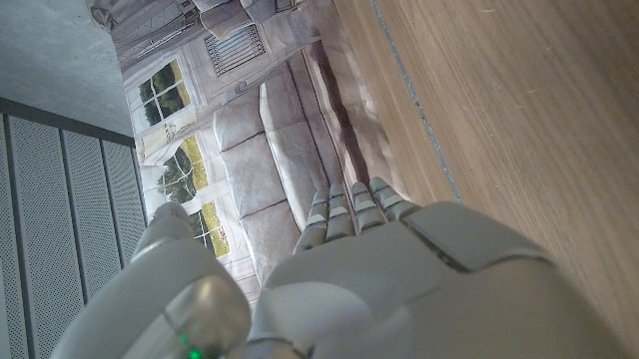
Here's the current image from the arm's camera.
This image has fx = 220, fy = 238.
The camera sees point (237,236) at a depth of 620mm.
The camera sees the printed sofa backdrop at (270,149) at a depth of 616mm.
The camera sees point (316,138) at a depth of 620mm.
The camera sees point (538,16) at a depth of 142mm.
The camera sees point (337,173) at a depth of 616mm.
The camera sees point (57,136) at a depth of 1161mm.
